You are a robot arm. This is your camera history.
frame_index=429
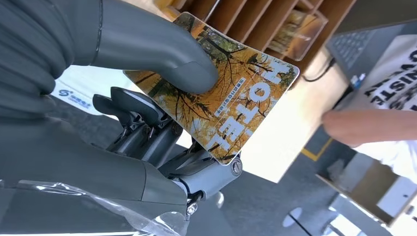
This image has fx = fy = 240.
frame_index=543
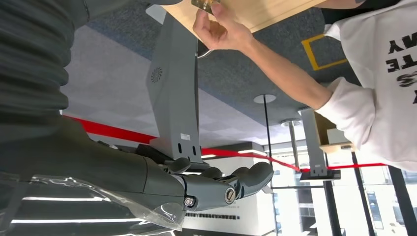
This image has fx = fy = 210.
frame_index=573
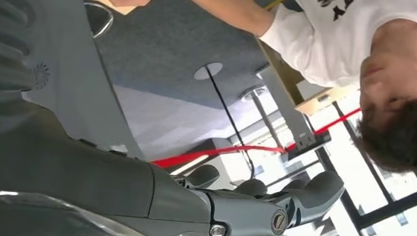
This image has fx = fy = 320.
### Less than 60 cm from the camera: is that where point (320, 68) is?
No.

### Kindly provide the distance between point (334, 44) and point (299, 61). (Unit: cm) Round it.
10

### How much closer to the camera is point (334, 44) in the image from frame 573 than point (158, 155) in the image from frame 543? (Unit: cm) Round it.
17

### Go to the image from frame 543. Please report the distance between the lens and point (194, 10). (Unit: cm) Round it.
45

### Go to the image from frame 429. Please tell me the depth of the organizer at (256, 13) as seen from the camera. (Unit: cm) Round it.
25

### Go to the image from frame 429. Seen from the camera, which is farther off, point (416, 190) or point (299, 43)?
point (416, 190)

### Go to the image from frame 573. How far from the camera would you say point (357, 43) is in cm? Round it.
73

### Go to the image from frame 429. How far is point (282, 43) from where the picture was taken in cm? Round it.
27

